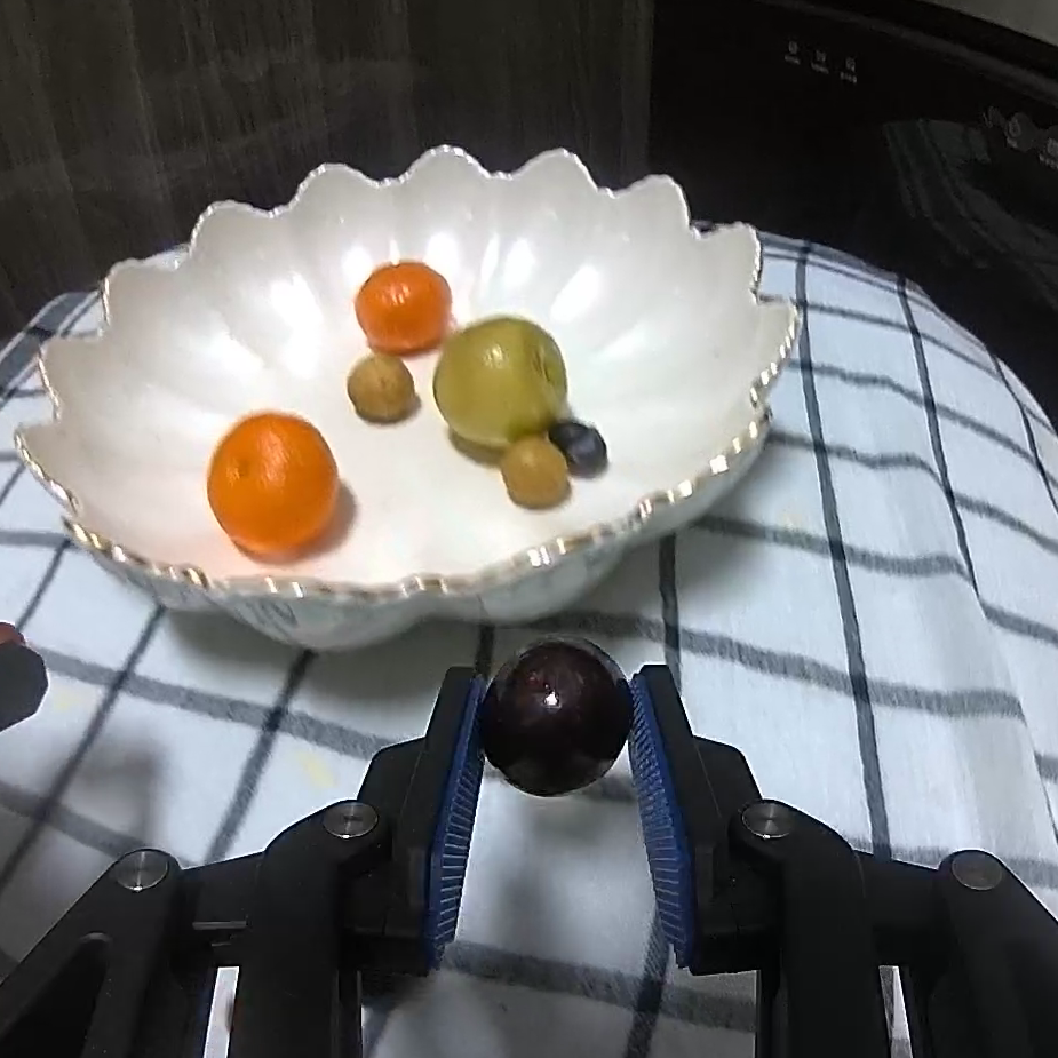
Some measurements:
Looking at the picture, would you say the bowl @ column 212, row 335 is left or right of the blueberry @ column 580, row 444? left
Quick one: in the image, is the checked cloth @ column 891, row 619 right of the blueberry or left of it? right
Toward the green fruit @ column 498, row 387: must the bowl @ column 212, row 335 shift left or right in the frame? right
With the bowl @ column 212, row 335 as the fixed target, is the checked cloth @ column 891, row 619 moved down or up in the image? up
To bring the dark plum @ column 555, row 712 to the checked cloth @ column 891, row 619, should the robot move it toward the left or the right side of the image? right
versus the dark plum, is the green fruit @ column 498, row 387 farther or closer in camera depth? farther
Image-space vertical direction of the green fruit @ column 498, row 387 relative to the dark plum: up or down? up
